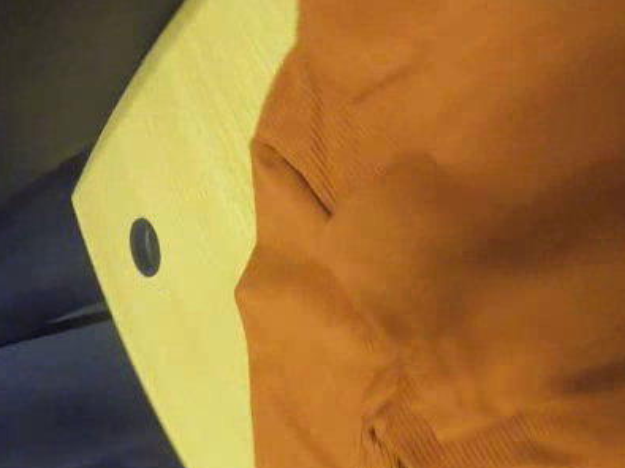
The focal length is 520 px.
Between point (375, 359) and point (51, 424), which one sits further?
point (51, 424)

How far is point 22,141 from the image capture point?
1.342ft

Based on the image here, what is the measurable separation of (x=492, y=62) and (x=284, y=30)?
0.505 feet

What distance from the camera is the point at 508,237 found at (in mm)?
213

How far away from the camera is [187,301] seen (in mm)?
454

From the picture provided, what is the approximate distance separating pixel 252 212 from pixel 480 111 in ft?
0.631

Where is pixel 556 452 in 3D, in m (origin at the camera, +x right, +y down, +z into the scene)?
(0.123, 0.125, 0.213)

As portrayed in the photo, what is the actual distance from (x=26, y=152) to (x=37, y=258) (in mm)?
245

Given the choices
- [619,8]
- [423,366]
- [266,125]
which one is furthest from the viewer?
[266,125]

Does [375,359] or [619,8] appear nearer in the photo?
[619,8]

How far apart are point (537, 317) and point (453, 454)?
10.9cm

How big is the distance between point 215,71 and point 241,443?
1.243ft

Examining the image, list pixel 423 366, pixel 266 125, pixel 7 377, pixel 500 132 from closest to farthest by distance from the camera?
pixel 500 132 < pixel 423 366 < pixel 266 125 < pixel 7 377

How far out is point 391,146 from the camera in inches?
9.87

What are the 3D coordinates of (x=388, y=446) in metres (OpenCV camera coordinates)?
(0.046, 0.152, 0.292)

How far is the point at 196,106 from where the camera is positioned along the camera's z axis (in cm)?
38.6

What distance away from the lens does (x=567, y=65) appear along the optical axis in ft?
0.595

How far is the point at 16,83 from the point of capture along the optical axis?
32.4 cm

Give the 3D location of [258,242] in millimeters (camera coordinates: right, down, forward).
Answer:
(-37, 6, 344)

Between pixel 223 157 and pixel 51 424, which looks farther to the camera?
pixel 51 424

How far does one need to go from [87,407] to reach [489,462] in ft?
2.157

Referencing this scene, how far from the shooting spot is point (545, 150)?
19.6cm

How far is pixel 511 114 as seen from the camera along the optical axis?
204mm
